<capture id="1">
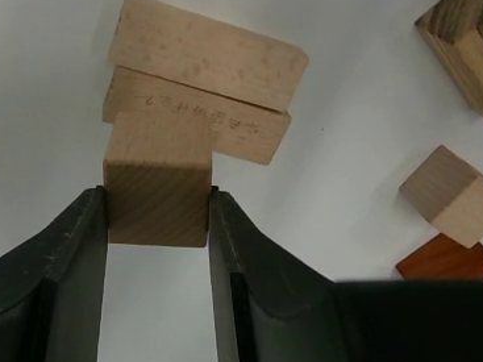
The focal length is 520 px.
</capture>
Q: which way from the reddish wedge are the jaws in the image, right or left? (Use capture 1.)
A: left
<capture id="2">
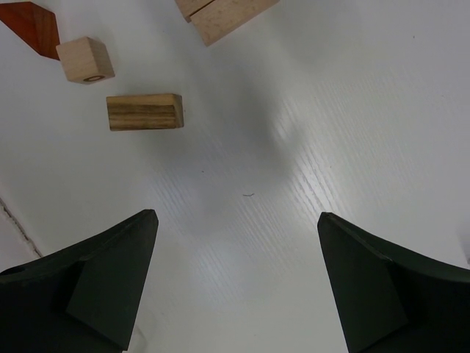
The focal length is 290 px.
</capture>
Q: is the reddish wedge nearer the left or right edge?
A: left
